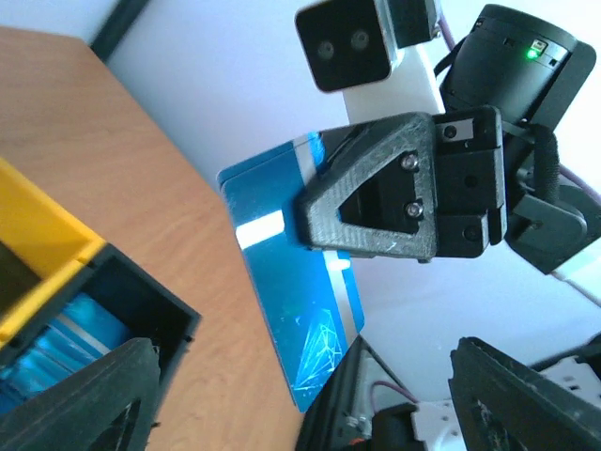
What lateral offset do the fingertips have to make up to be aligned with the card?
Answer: Just about 4 millimetres to the left.
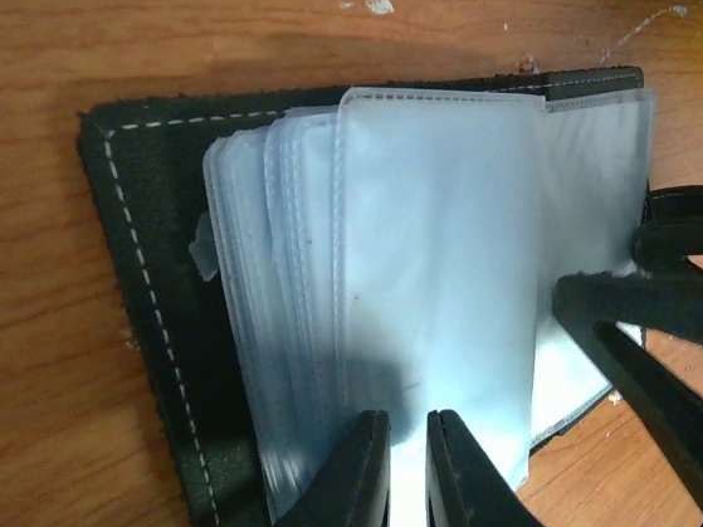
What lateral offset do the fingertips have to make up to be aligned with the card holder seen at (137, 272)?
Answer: Just about 39 millimetres to the left.
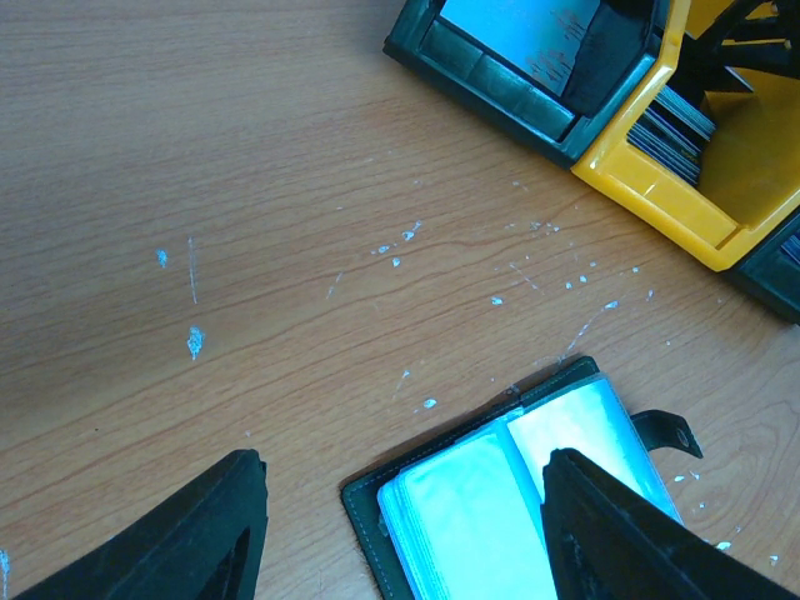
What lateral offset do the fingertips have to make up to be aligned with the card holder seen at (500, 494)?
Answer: Just about 45 millimetres to the right.
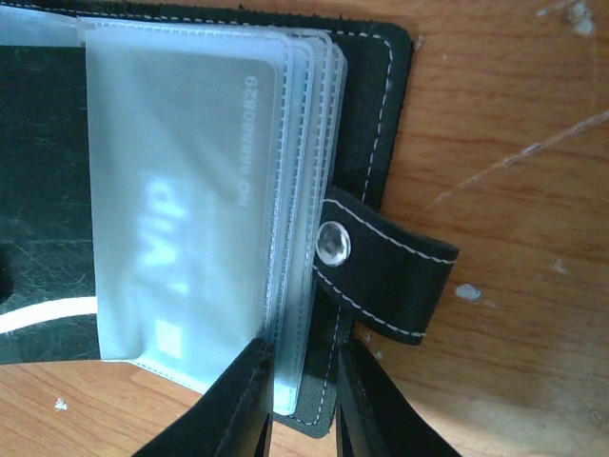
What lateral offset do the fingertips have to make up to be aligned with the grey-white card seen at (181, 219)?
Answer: Just about 31 millimetres to the left.
